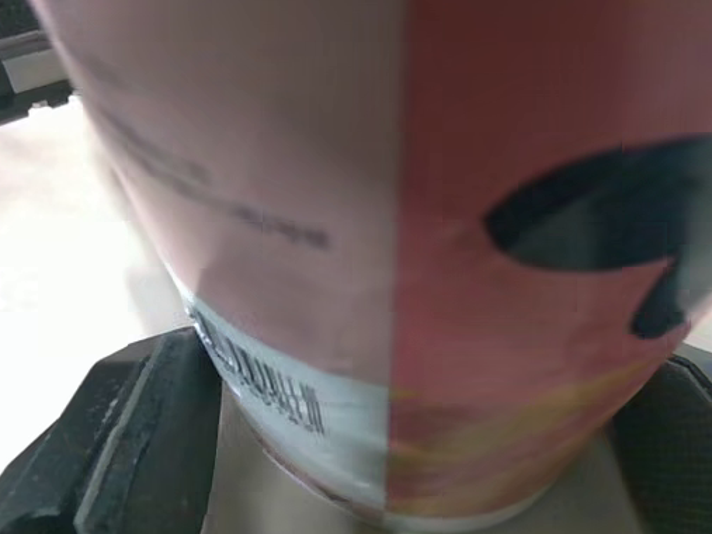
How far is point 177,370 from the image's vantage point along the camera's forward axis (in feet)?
0.23

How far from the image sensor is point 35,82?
12.0 cm

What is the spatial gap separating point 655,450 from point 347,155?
0.07 metres

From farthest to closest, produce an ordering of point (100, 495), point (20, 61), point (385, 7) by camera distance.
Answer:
point (20, 61) → point (100, 495) → point (385, 7)

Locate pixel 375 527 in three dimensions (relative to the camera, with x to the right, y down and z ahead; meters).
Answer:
(0.003, 0.041, 0.084)

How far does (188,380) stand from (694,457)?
2.55 inches

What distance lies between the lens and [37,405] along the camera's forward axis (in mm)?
104

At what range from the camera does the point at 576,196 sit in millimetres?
37

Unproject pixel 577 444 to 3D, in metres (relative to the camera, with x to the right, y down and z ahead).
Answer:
(0.028, 0.023, 0.069)

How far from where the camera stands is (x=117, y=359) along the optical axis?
2.77 inches

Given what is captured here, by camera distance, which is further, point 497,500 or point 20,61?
point 20,61

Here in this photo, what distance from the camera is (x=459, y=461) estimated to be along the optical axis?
6.1 centimetres

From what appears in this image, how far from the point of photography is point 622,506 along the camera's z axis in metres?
0.08

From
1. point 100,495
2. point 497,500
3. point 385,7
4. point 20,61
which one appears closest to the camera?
point 385,7

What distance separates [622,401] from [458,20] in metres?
0.05

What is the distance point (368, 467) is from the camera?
0.06 metres

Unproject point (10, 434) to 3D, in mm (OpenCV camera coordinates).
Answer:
(-64, 31, 99)

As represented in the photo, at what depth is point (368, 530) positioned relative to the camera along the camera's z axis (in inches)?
3.32

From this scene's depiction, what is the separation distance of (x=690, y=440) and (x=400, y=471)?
0.121ft

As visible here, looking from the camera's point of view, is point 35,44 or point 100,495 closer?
point 100,495

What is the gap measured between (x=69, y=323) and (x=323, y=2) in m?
0.11

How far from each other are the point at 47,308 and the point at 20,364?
0.02 meters
